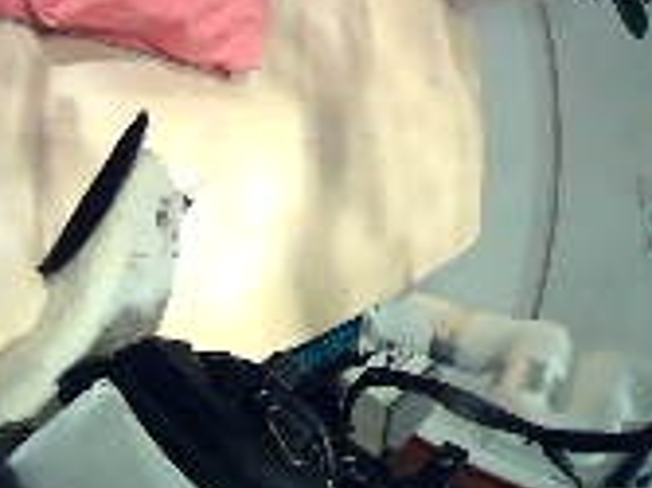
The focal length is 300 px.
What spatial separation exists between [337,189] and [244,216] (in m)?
0.126

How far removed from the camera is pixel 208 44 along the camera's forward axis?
0.165m

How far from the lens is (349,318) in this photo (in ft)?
1.387

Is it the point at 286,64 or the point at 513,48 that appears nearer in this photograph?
the point at 286,64

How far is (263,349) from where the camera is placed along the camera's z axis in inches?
12.89

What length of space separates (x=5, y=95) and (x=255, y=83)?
0.209 metres

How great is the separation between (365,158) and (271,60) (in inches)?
6.84

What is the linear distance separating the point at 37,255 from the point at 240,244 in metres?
0.173

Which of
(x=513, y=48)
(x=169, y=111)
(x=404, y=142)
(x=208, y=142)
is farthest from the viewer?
(x=513, y=48)

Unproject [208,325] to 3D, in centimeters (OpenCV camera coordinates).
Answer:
(-10.8, 8.2, 27.1)

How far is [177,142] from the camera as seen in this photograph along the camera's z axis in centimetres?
20.5

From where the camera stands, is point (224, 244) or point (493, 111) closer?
point (224, 244)

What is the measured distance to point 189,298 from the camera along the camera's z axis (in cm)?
24.9

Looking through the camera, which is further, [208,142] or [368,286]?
[368,286]

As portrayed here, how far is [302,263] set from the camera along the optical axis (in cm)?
33.5

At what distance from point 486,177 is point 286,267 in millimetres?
1059

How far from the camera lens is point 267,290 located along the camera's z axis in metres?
0.310

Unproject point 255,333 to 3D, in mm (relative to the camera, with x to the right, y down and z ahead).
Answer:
(-72, 98, 314)

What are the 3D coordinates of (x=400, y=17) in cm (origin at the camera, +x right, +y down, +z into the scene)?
(13.1, -33.4, 36.8)

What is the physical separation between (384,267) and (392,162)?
0.508 feet

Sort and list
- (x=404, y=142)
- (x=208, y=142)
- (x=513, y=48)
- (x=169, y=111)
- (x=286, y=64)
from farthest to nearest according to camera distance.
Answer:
1. (x=513, y=48)
2. (x=404, y=142)
3. (x=286, y=64)
4. (x=208, y=142)
5. (x=169, y=111)

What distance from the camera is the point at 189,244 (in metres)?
0.236

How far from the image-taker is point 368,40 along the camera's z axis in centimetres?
32.9
